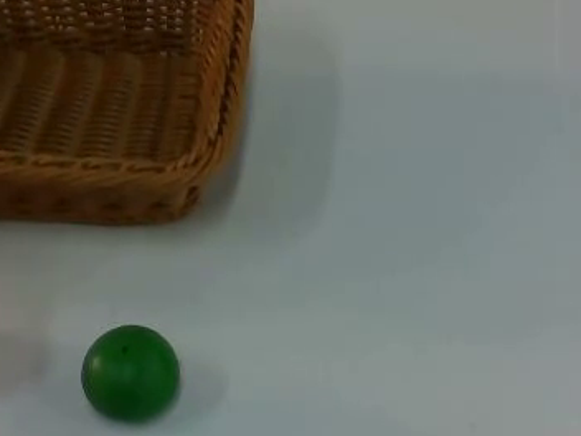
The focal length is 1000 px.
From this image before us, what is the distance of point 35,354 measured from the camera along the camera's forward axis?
0.477m

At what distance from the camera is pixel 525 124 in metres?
0.593

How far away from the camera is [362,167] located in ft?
1.866

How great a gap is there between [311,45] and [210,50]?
8.9 centimetres

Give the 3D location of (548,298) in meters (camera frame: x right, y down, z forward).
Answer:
(0.126, 0.040, 0.501)

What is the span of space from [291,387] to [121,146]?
0.599ft

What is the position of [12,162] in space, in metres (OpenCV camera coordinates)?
(-0.134, -0.027, 0.483)

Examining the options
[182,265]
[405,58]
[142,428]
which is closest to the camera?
[142,428]

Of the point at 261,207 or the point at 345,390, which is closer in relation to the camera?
the point at 345,390

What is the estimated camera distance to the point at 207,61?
1.921ft

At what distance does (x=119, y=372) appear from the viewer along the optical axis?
429 mm

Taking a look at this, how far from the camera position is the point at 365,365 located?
0.472m

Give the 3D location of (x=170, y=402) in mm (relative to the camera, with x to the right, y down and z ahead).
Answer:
(-54, 83, 448)

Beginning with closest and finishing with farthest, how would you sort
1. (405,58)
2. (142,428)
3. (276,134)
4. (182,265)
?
(142,428) < (182,265) < (276,134) < (405,58)

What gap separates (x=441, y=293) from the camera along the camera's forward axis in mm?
503

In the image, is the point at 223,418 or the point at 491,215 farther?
the point at 491,215

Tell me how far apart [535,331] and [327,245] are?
0.113m

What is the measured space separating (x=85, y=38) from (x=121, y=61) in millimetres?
28

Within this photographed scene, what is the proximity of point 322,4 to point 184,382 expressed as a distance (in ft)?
1.028

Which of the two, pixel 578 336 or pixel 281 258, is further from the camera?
pixel 281 258

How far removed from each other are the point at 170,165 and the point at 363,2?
0.841ft

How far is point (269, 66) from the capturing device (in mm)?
635

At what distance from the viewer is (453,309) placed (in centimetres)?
49.6
